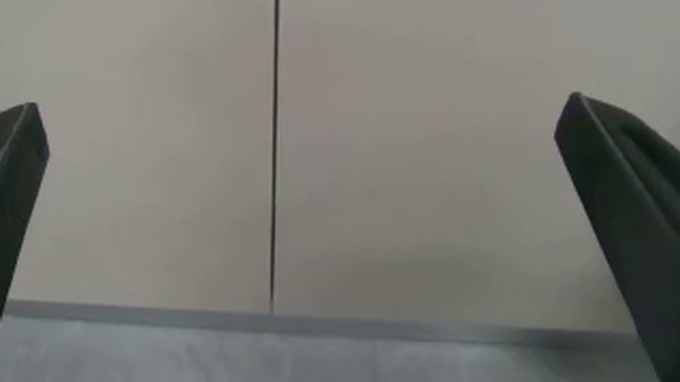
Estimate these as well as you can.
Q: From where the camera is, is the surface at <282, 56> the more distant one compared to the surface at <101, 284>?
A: no
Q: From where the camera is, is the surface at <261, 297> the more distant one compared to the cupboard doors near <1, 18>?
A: yes
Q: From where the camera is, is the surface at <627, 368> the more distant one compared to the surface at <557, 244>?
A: yes
